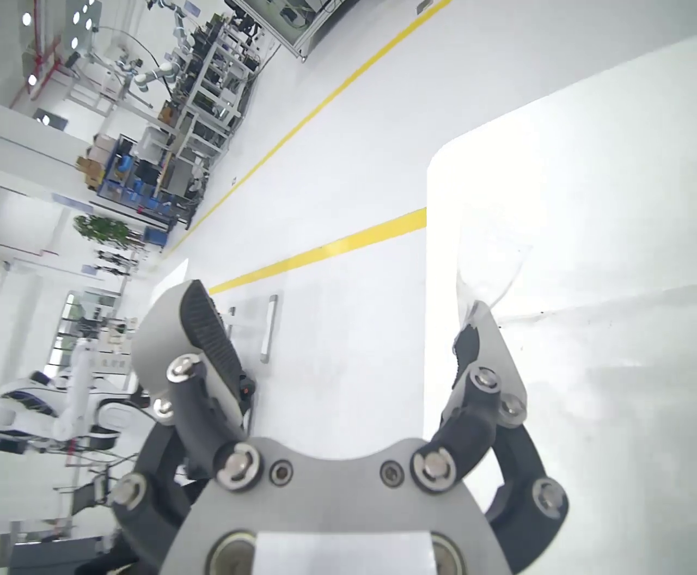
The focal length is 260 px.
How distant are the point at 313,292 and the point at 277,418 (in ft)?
2.54

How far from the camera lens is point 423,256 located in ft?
3.69

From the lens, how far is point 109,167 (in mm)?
4595

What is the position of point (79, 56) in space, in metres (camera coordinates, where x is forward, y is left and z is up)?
(3.709, 4.301, 3.855)

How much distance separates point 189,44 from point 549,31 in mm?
4892

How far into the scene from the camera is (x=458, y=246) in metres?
0.38

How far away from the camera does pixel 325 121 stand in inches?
80.14

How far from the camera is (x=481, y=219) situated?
0.36 metres

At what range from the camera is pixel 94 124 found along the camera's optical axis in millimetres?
4638

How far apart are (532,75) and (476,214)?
1102 millimetres

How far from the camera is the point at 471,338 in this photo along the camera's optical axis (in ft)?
0.32

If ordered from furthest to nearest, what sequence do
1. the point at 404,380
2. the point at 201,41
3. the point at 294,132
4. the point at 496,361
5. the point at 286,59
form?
the point at 201,41 → the point at 286,59 → the point at 294,132 → the point at 404,380 → the point at 496,361

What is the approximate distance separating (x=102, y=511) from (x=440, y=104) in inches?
215.10

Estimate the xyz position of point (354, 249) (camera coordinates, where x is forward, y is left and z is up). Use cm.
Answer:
(143.6, -8.9, 21.7)

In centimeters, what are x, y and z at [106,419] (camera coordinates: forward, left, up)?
(125.7, 119.8, -67.2)

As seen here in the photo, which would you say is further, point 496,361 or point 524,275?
point 524,275

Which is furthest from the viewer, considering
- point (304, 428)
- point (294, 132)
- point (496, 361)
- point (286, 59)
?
point (286, 59)

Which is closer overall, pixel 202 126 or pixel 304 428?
pixel 304 428

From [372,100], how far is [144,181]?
4.91 m

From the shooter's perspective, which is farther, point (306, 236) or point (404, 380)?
point (306, 236)

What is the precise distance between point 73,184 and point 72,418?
5.88 meters

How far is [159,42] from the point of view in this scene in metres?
4.01

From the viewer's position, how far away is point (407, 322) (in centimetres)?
109.8
